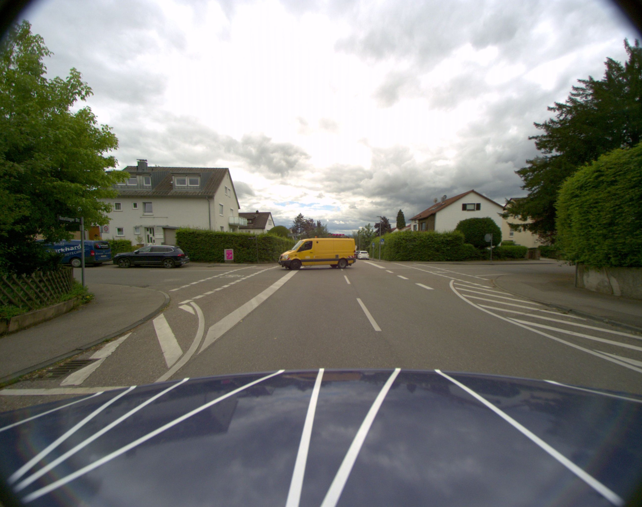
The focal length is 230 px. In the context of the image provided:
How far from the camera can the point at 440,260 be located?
25.6 meters

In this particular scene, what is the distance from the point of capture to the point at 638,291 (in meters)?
6.66

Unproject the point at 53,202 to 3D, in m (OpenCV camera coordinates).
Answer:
(-8.22, -1.65, 6.90)

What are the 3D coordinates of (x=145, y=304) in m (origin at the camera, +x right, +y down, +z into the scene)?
(-5.96, 1.65, 7.62)

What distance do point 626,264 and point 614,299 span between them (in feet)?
4.81

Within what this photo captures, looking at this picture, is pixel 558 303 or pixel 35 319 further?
pixel 558 303

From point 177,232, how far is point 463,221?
103 feet

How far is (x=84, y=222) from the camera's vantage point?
767cm

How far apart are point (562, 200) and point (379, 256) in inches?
1086

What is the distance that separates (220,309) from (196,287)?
5.76 meters

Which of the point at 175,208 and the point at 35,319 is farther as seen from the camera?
the point at 175,208

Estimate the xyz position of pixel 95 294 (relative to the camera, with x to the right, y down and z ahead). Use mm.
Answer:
(-9230, 1569, 9183)

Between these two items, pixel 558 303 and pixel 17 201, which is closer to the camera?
pixel 17 201

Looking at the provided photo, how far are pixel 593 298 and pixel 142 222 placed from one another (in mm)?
34967

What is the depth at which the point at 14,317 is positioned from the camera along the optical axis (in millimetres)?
4550

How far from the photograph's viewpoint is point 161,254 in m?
16.3

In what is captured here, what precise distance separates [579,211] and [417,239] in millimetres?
18574

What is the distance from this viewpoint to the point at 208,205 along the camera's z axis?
85.0 ft

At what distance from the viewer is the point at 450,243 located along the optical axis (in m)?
25.6

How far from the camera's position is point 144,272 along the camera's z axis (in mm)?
14933

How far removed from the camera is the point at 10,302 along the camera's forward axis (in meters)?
4.60

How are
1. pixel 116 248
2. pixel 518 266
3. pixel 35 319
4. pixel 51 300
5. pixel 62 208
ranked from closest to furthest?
1. pixel 35 319
2. pixel 51 300
3. pixel 62 208
4. pixel 116 248
5. pixel 518 266

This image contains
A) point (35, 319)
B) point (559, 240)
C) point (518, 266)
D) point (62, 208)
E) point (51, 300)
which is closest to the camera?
point (35, 319)
